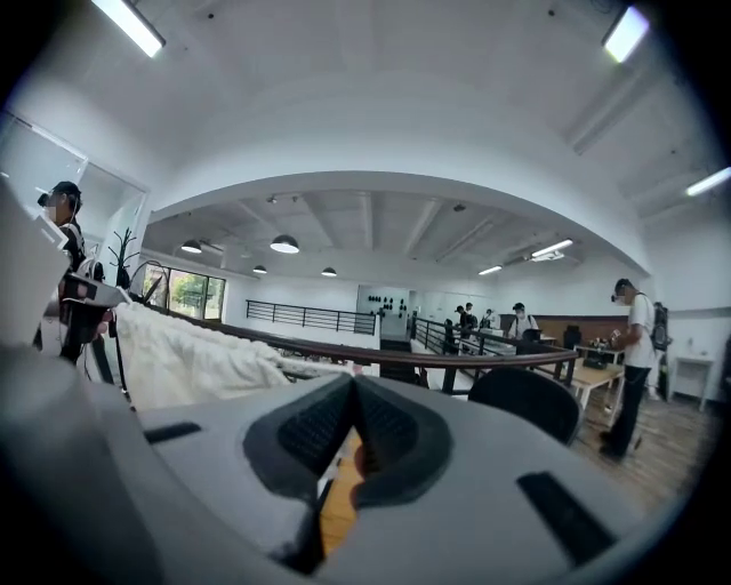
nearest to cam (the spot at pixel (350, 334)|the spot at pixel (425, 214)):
The spot at pixel (425, 214)
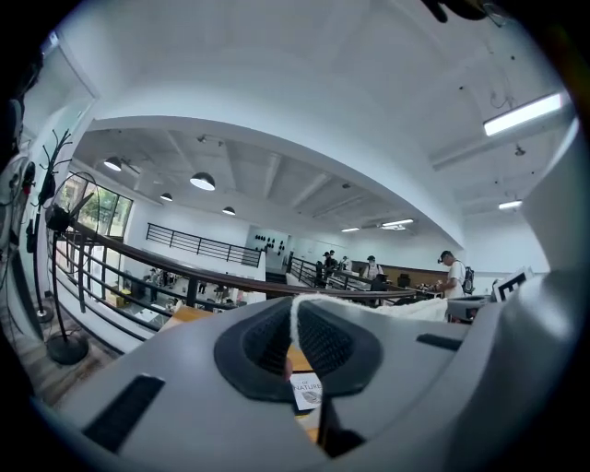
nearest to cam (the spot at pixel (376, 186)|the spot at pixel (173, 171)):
The spot at pixel (376, 186)
